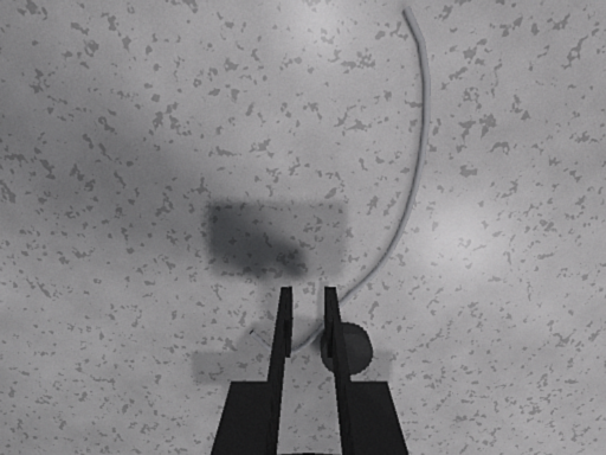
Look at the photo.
**Point (491, 219) or the cap at (354, 347) — which is the hand nearer to?**
the cap at (354, 347)

**How far does the TCP still need to travel forward to reach the level of point (526, 30)?**
1.1 inches

**How far does point (137, 452) lie from the point of view of this shot?**
9.5 inches

**What two moves in the plane at right angles to the fingers would put the TCP in line with point (526, 30)?**
right by 4.1 inches, then up by 5.2 inches

**left or right for point (137, 452)**
left

**In the wrist camera, up or down from the end effector centerline, how far is point (137, 452)?**
down by 5.6 inches

